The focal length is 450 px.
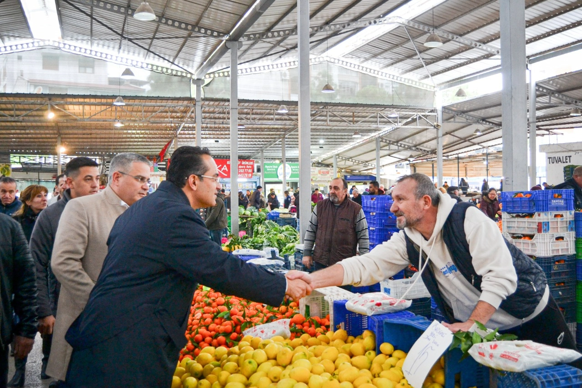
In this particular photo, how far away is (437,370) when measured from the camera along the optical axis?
1.99m

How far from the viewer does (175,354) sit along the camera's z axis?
1.87m

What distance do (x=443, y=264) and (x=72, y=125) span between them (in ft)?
68.0

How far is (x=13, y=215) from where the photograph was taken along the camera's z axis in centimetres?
502

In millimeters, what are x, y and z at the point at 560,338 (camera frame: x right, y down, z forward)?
(1443, 773, 2422)

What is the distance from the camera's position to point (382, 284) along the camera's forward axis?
3.43 meters

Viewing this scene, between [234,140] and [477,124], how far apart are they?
17151 millimetres

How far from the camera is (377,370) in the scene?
219cm

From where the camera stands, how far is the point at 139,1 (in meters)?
11.0

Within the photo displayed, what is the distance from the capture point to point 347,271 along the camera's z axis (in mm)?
2590

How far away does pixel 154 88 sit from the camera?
53.8ft

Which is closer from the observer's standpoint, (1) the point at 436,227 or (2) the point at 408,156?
(1) the point at 436,227

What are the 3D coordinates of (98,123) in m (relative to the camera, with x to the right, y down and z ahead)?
(-8.50, -3.13, 20.00)

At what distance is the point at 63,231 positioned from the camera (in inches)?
103

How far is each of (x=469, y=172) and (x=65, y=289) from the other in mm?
43043

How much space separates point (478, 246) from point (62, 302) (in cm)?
235

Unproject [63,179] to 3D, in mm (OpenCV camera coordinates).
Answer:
(-2386, -151, 4758)

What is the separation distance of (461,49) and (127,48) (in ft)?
37.8

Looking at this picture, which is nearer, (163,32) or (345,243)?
(345,243)

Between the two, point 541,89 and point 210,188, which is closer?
point 210,188

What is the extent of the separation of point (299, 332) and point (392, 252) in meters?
0.88

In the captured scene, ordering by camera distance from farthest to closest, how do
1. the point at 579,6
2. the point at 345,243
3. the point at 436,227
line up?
the point at 579,6 > the point at 345,243 > the point at 436,227

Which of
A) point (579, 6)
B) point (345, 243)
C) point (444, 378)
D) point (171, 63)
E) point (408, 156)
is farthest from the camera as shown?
point (408, 156)
